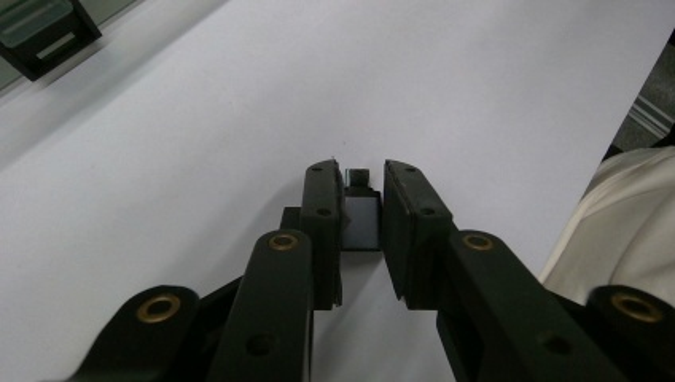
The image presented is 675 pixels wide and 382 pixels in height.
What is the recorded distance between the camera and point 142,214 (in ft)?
0.34

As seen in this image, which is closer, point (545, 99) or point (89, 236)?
point (89, 236)

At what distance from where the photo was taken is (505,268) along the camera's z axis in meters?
0.07

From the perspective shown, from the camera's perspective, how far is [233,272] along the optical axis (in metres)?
0.10

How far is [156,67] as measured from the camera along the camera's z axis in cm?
12.1

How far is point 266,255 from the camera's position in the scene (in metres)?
0.07

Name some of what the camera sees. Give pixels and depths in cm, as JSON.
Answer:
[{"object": "small grey block", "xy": [360, 222], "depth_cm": 9.6}]

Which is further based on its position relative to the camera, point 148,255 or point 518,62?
point 518,62

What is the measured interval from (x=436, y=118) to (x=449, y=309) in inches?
3.00

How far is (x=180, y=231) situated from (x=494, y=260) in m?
0.09

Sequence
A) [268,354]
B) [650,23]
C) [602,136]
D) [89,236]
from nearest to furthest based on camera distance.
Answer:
[268,354] < [89,236] < [602,136] < [650,23]

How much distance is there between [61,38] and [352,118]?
3.75 inches

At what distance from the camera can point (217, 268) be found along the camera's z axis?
0.10 m

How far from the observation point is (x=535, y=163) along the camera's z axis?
0.422 ft

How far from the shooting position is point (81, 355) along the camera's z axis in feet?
0.30

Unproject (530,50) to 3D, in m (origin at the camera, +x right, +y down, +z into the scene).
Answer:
(0.084, -0.060, 0.146)

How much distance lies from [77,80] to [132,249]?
0.207 feet

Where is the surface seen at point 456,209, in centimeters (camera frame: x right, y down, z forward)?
(4.1, 0.7, 11.8)
